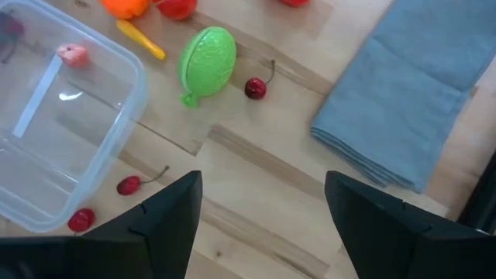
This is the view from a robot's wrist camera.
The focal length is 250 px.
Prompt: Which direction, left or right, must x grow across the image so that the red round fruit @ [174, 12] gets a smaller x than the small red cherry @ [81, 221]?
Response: Left.

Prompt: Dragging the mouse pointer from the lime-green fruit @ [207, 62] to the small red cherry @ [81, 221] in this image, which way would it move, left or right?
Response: Left.

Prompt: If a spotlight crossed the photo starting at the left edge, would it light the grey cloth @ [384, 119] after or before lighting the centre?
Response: After.

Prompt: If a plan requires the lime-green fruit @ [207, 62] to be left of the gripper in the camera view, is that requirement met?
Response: Yes.

